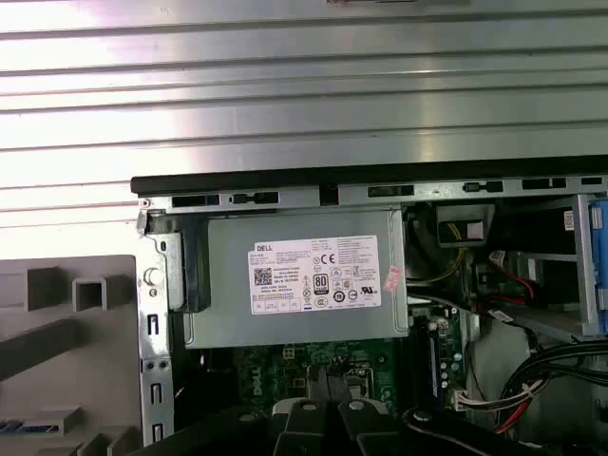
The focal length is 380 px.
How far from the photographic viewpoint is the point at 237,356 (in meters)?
0.360

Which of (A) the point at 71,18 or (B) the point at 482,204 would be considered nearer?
(B) the point at 482,204

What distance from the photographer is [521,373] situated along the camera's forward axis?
31.9 centimetres

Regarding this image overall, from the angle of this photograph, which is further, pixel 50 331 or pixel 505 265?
pixel 50 331

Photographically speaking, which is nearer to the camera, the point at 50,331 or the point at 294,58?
the point at 50,331

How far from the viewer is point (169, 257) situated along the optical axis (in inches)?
8.26

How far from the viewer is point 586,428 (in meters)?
0.381

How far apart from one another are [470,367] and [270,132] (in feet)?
1.010

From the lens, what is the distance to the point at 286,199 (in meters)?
0.215

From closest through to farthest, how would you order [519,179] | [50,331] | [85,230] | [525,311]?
[519,179] → [525,311] → [50,331] → [85,230]

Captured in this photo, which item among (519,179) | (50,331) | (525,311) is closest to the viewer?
(519,179)

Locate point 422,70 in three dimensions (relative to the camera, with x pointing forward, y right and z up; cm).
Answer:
(39.0, 12.5, 16.9)

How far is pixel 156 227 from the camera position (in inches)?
8.32

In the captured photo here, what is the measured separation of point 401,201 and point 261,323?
10.8cm

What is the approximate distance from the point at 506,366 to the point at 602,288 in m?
0.191

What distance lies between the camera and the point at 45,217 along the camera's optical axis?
0.377 meters

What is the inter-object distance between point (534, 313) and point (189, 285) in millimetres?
254

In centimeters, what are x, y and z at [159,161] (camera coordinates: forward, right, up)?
(38.0, -14.5, 7.2)

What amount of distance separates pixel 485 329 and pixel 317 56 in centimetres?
32.9

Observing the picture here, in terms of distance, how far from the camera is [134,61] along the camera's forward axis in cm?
38.4

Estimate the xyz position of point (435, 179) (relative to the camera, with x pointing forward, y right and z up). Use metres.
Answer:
(0.217, 0.077, 0.031)

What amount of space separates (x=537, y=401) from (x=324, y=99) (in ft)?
1.249

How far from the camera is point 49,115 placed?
0.381 meters
